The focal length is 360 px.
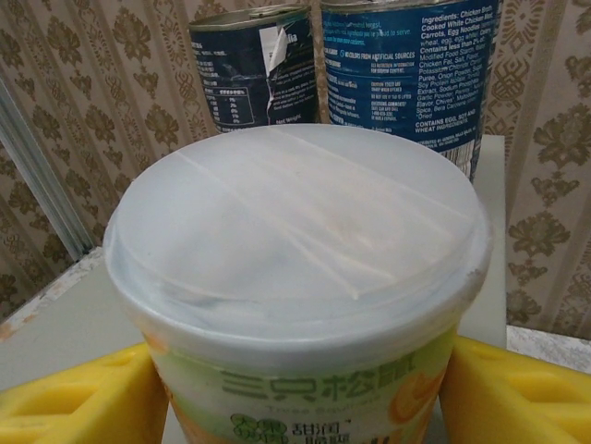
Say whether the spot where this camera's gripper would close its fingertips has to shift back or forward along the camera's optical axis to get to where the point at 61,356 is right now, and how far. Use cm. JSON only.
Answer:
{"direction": "forward", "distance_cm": 6.3}

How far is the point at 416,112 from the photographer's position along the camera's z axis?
0.536 feet

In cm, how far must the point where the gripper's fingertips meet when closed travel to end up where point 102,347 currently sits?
11.0

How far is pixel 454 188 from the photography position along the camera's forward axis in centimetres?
6.8

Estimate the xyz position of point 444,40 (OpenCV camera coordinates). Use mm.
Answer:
(60, -74, 147)

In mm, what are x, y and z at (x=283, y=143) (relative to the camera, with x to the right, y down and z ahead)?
(-3, -19, 87)

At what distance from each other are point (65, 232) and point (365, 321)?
968 mm

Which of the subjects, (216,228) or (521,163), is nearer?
(216,228)

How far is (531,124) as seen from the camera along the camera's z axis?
1.307ft

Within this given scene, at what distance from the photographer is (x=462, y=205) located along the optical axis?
6.4 cm

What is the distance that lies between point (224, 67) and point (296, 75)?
0.040m

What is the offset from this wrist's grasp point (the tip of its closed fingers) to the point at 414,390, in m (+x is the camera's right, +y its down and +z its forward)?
(0.018, -0.007, -0.034)

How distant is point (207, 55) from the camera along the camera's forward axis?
0.659ft

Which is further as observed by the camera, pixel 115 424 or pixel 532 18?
pixel 532 18

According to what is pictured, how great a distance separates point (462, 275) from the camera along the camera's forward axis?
2.17 inches

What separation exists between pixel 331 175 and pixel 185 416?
54 millimetres

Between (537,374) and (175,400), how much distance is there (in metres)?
0.071

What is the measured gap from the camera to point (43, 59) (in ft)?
1.980

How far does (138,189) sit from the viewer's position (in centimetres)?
7.5

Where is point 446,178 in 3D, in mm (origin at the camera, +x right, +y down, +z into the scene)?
(29, -9, 70)

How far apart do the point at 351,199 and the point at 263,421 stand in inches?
1.57

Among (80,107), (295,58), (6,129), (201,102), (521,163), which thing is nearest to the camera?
(295,58)

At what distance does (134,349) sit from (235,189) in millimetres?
47

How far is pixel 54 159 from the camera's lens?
2.461 ft

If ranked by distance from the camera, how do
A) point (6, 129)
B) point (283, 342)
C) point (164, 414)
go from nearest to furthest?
point (283, 342) → point (164, 414) → point (6, 129)

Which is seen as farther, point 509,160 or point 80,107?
point 80,107

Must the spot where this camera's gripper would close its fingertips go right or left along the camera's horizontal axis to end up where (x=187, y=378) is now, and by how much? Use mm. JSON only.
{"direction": "left", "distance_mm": 19}
